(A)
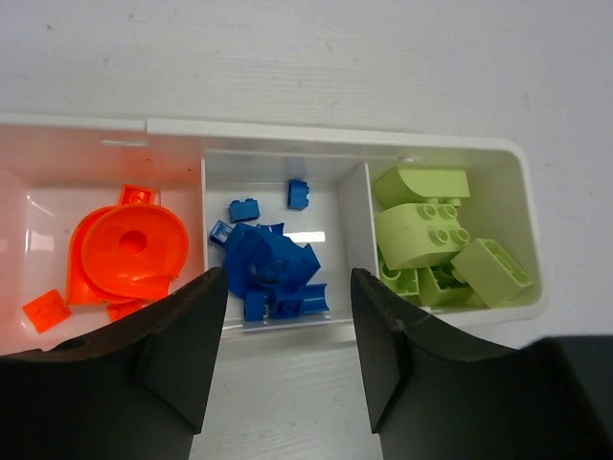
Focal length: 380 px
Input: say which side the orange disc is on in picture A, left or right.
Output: left
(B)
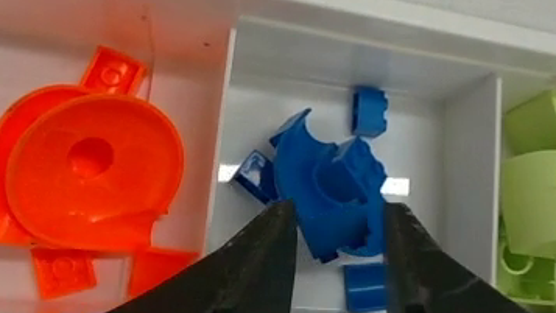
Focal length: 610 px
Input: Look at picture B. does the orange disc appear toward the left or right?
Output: left
